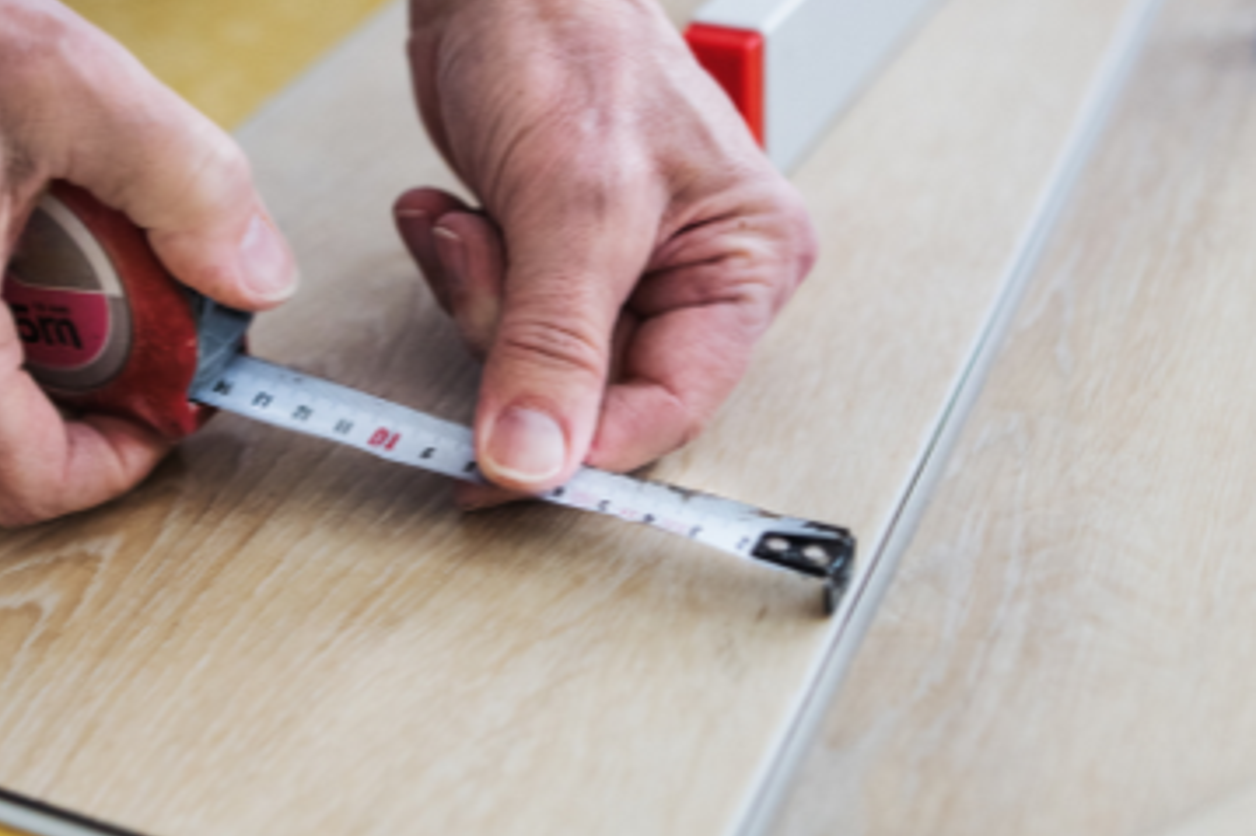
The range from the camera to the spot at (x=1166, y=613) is 546 millimeters.
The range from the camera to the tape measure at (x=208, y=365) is 582 millimeters.
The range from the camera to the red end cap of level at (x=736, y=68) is 659 millimeters.
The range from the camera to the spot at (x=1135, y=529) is 567 millimeters.
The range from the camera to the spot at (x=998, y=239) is 665 millimeters.
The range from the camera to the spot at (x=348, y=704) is 546 millimeters.
